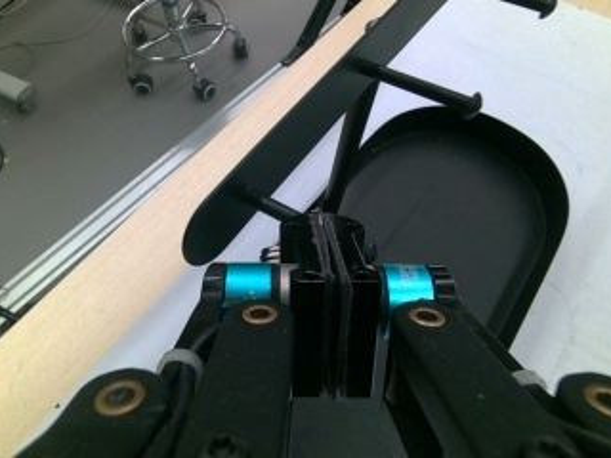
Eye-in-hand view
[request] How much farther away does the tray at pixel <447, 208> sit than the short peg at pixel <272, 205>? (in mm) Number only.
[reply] 215
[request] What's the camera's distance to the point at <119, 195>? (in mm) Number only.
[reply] 1130
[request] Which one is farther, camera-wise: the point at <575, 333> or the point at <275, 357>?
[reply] point at <575, 333>
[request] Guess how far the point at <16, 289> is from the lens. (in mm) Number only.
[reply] 994
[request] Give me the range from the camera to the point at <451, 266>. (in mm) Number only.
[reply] 307
